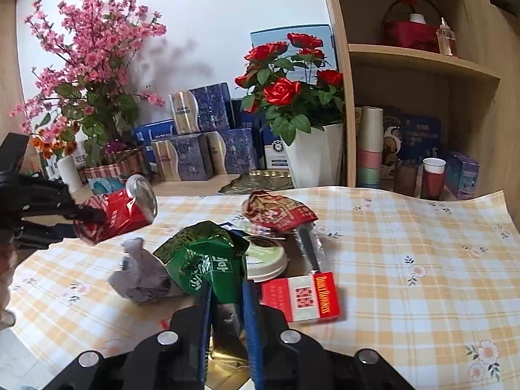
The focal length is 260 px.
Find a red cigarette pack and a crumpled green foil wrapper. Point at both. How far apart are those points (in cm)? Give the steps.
Red cigarette pack: at (303, 297), depth ≈ 27.9 cm
Crumpled green foil wrapper: at (210, 264), depth ≈ 12.8 cm
Gap in the image plane ≈ 11.6 cm
Depth gap = 27.9 − 12.8 = 15.1 cm
Straight-line distance = √(gap in the image plane² + depth gap²) = √(11.6² + 15.1²) = 19.0 cm
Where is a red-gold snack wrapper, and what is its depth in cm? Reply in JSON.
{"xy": [278, 212], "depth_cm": 36.0}
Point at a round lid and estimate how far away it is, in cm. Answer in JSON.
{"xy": [264, 257], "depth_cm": 30.4}
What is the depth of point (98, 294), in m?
0.385
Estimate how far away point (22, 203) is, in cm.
18.9
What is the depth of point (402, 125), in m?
0.593
